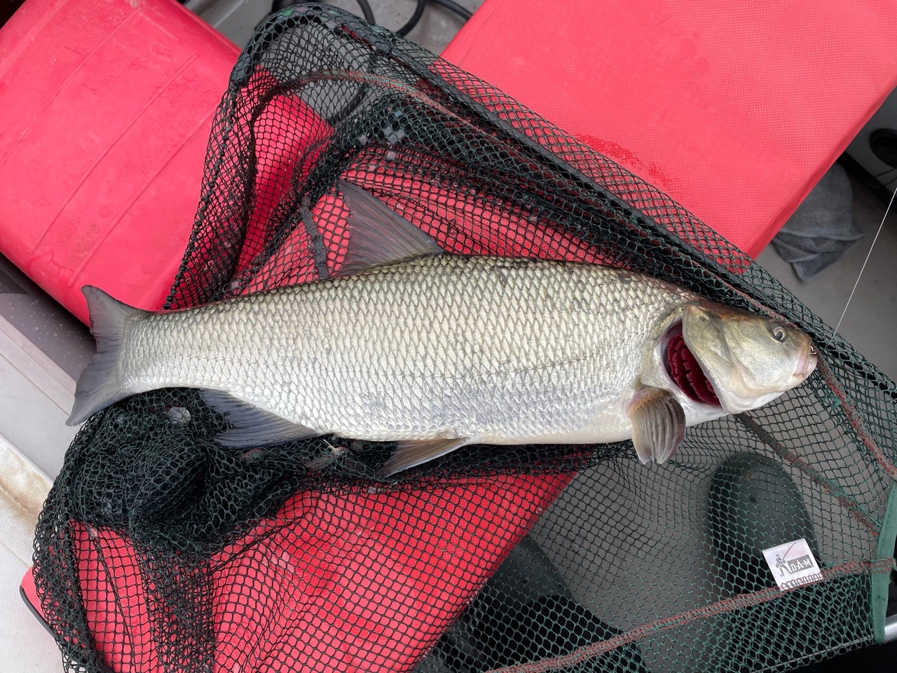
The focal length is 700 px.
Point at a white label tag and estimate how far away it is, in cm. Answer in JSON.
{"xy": [793, 564], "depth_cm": 67.3}
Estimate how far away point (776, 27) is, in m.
0.694
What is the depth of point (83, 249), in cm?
74.5
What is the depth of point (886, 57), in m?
0.689
